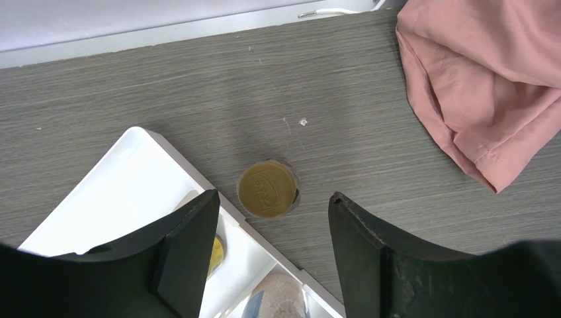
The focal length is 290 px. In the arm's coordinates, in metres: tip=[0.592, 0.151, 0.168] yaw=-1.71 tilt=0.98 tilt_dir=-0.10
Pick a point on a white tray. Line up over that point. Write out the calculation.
White tray: pixel (143, 180)
Going straight down, the gripper lands at: (271, 197)
Offset right in the image ≈ -0.142 m
Offset up in the image ≈ 0.014 m
Image right, in the arm's axes = (cos(yaw), sin(yaw)) = (cos(-1.71), sin(-1.71)) = (-0.139, -0.990)
Image up, in the arm's axes = (-sin(yaw), cos(yaw)) = (0.990, -0.139)
Move = offset right · image right + offset up · image up = -0.142 · (-0.139, -0.990) + 0.014 · (0.990, -0.139) = (0.034, 0.139) m
New position = tip + move = (0.592, 0.151) + (0.034, 0.139) = (0.626, 0.290) m
Length of the move = √(0.034² + 0.139²) = 0.143 m
Lined up before the move (within 0.02 m)? 0.143 ≥ 0.02, so no
